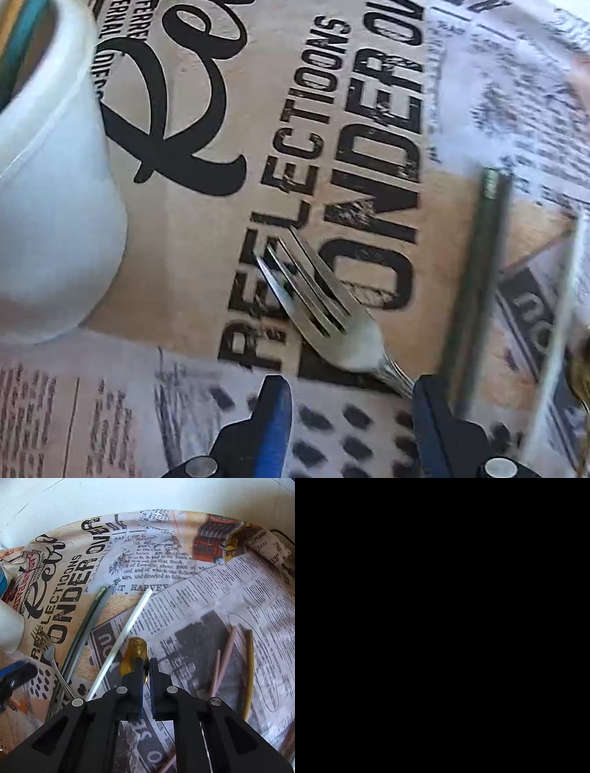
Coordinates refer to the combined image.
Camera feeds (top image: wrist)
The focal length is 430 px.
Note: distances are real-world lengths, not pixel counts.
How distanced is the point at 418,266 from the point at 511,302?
4.7 centimetres

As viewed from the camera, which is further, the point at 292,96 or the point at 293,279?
the point at 292,96

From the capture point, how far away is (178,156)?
0.175 meters

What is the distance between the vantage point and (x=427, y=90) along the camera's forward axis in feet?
0.718

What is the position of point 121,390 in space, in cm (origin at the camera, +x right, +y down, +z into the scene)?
(-6.1, 5.0, 13.1)

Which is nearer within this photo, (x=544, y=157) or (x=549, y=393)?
(x=549, y=393)

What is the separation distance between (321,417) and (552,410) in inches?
4.04

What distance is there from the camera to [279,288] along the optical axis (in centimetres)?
15.6

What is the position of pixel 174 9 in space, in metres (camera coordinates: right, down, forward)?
(-0.076, -0.138, 0.221)

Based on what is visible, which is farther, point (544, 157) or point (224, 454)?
point (544, 157)

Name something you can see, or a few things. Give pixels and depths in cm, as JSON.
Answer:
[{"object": "silver fork", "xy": [327, 312], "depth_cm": 15.4}]

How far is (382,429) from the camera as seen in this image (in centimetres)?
13.7

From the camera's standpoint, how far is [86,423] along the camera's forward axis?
0.404 ft

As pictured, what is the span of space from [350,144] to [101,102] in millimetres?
122

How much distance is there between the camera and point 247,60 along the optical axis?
0.681 ft

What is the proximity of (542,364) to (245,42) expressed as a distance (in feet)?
0.718

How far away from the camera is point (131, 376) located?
13.3cm

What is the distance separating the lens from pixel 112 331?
13.9cm
